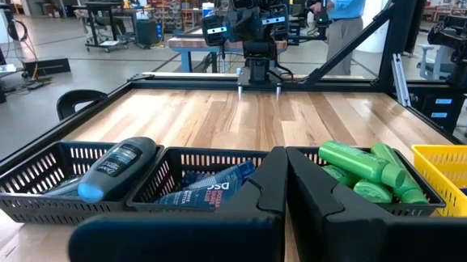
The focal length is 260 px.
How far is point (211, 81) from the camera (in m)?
0.800
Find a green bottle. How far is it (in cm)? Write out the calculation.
Position in the image: (358, 162)
Opposite edges: (320, 147), (403, 180)
Size in the image = √((403 - 320)² + (180 - 147)²) = 89 px
Real size ≈ 10.0 cm
Depth = focal length × real size / size in the image = 260 × 10.0 / 89 = 29.2 cm
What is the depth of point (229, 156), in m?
0.354
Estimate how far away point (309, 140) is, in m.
0.501
